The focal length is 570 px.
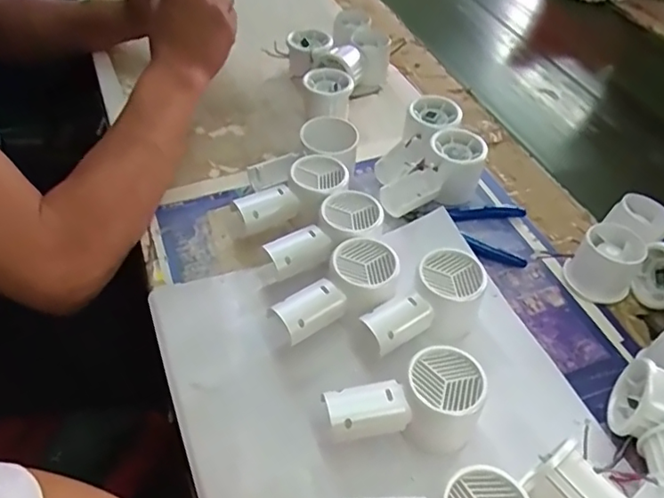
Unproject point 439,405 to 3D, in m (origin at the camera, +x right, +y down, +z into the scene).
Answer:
(0.072, 0.105, 0.381)

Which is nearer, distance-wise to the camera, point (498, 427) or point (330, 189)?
point (498, 427)

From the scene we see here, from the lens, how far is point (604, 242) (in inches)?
20.08

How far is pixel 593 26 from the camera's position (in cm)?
97.0

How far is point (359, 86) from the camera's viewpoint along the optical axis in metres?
0.72

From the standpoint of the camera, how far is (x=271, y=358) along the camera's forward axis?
44.9 centimetres

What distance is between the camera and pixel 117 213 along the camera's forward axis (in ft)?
1.62

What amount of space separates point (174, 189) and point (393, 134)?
0.28m

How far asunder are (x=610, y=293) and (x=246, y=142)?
1.355ft

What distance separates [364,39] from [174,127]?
0.991 ft

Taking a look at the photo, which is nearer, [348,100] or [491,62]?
[348,100]

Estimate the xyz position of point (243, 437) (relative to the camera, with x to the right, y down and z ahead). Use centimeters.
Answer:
(-6.3, 13.4, 40.3)

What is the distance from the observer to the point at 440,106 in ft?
2.03

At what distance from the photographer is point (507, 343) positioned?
46.9cm

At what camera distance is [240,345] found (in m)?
0.46

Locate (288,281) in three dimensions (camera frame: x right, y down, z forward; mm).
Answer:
(-37, 28, 490)

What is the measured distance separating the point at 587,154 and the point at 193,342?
0.55 m

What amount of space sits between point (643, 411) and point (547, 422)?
0.07 metres

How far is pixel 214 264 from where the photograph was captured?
1.711 feet

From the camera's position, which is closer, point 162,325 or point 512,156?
point 162,325

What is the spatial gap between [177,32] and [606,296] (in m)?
0.50

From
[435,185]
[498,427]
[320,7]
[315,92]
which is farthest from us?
[320,7]

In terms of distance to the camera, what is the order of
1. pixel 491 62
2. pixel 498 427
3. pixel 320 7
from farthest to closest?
pixel 491 62
pixel 320 7
pixel 498 427
